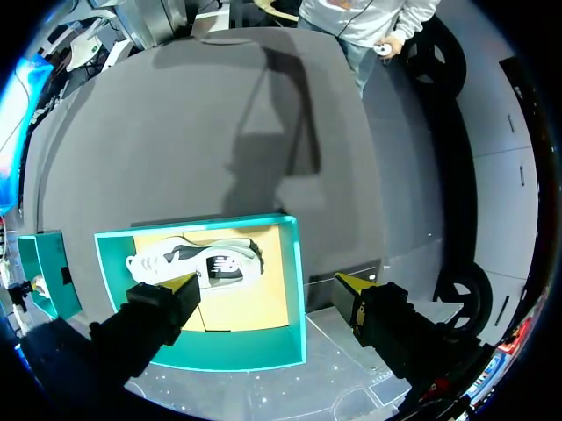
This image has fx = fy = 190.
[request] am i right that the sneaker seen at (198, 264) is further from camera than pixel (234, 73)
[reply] nope
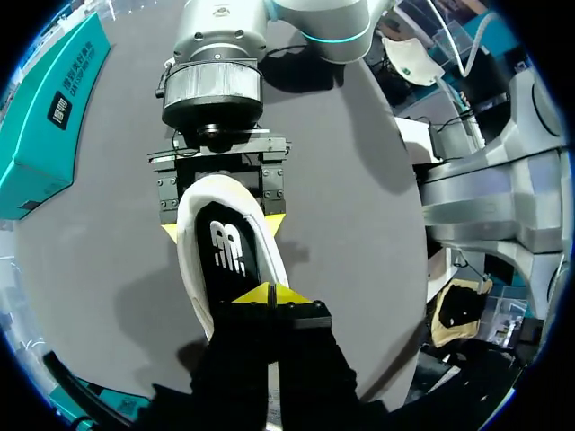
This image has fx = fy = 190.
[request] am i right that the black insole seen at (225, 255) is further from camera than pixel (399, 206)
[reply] nope
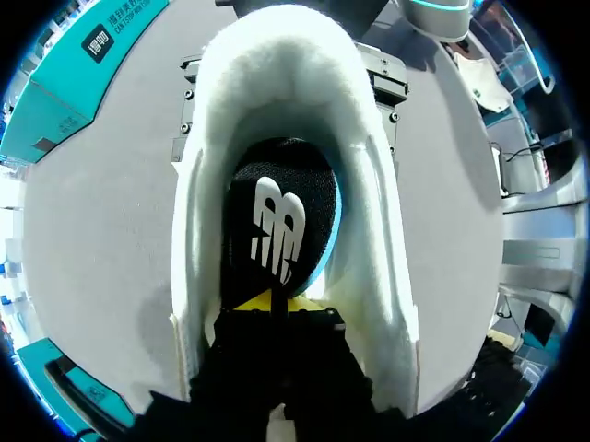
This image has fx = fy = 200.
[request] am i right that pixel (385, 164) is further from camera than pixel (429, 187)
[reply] nope
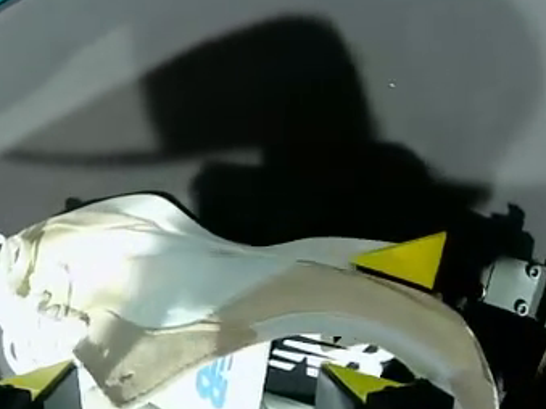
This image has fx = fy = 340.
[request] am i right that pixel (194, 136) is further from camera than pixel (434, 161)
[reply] yep
